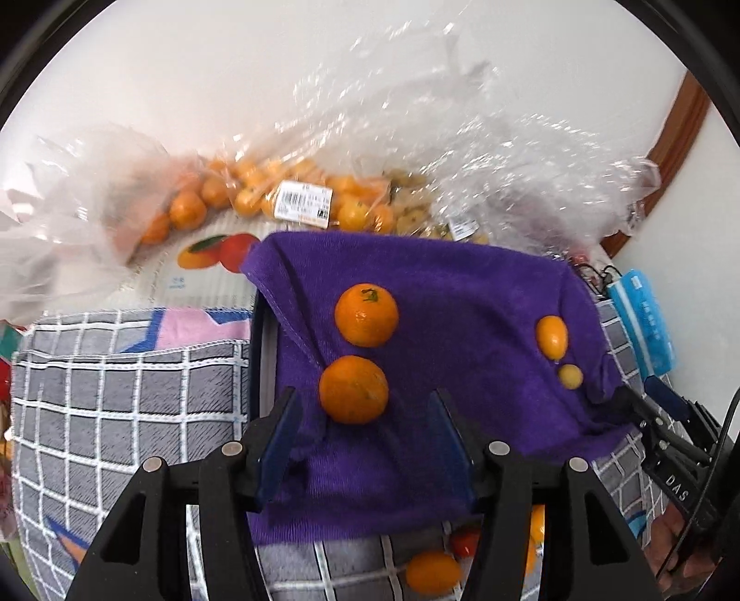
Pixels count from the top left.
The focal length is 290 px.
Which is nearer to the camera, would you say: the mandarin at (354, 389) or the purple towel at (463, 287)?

It's the mandarin.

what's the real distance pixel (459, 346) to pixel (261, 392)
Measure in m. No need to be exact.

Estimated: 0.15 metres.

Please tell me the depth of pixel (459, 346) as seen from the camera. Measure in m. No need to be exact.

0.22 metres from the camera.

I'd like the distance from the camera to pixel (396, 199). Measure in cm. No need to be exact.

Roughly 27 centimetres.

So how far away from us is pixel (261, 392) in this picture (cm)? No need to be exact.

Roughly 16 centimetres.

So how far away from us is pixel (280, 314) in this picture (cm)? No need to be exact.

I'd say 18 centimetres.

